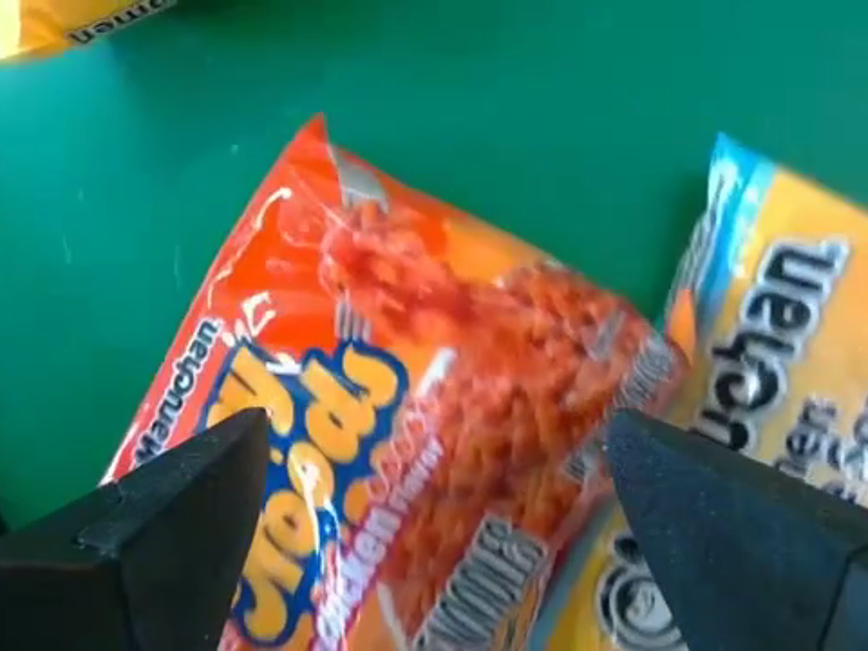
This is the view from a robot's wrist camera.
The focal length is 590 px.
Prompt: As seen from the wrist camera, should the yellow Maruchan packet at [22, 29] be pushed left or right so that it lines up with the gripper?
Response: right

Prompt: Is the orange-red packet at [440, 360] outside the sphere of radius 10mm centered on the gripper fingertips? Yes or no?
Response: yes

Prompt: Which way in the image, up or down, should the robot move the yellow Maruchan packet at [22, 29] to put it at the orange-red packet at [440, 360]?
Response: down

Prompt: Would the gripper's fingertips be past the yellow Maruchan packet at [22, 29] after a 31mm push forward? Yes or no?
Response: no

